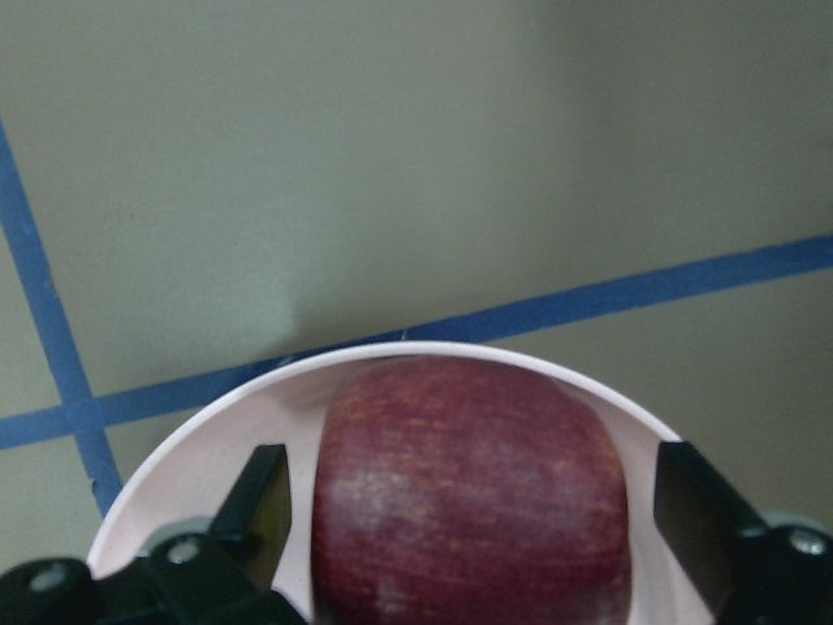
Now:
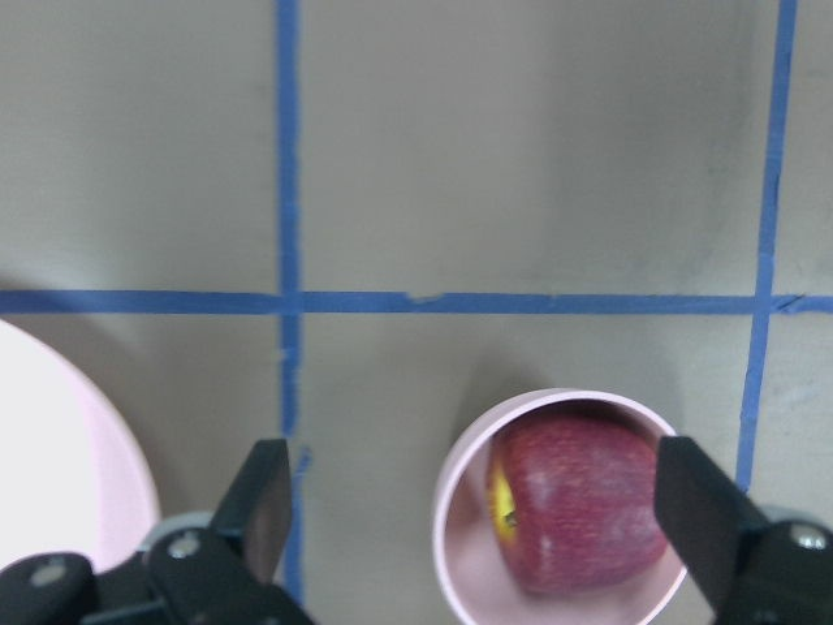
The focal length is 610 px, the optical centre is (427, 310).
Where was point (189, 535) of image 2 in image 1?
on the gripper
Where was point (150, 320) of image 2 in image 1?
[688, 303]
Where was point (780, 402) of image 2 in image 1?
out of view
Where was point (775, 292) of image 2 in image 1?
out of view
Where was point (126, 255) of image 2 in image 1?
[645, 218]
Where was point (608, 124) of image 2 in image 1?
out of view
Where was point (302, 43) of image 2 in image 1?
out of view
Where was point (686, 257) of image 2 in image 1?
out of view
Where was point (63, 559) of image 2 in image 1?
on the gripper
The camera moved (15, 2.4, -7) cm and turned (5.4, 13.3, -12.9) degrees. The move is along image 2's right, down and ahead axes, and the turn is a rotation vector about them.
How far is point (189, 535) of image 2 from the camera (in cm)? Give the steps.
Match in image 1: it moves with the camera, so can't triangulate
Depth by eye ≈ 10.4 cm
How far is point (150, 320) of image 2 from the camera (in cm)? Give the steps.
Match in image 1: (688, 303)
Lens distortion: small
With the camera's turn undone = (688, 303) rotated by (-5.4, -13.3, 12.9) degrees = (524, 399)
Parallax in x = 524 - 150 = 374 px
Pixels from centre = 524 - 427 = 97 px
Depth = (focal length · move right - pixels from centre · move ahead) / parallax = (610 · 15 - 97 · (-7)) / 374 = (9150 - (-679)) / 374 = 9829 / 374 = 26.3 cm
